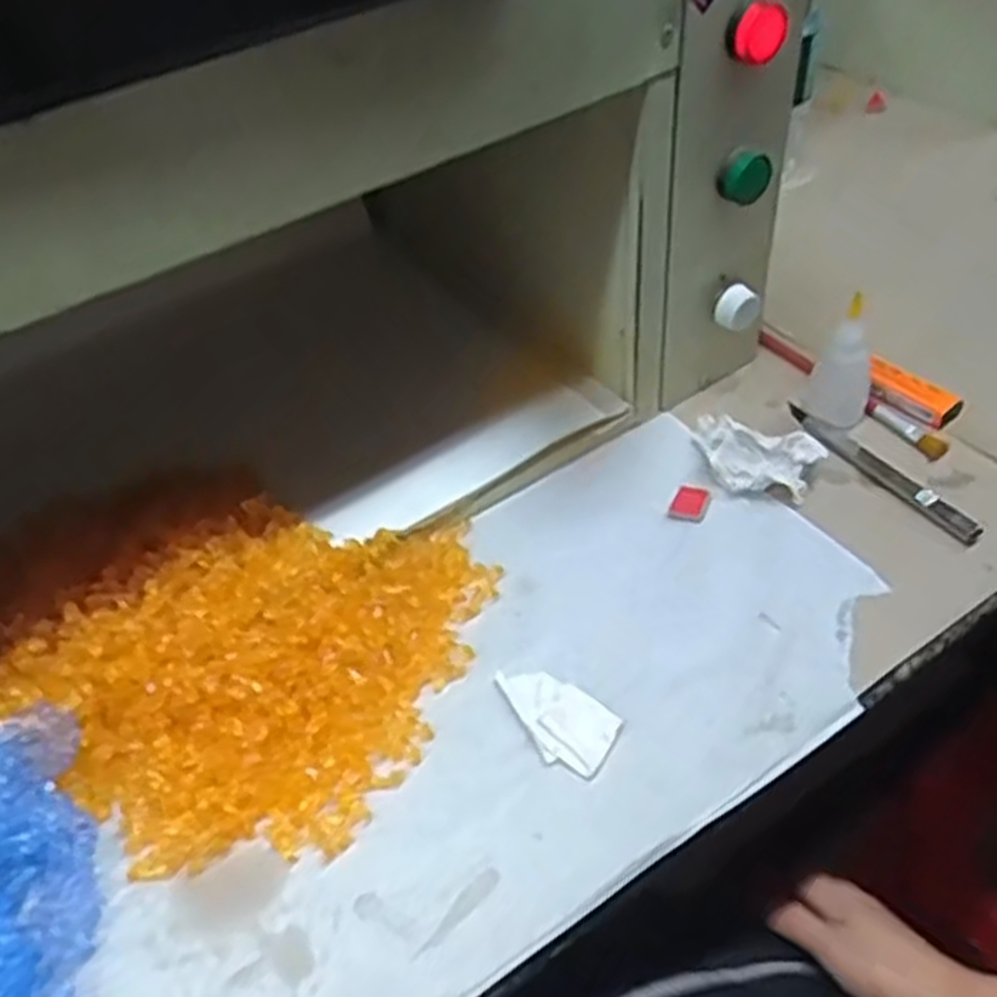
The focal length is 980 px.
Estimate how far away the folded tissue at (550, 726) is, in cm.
46.0
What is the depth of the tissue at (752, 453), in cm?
56.4
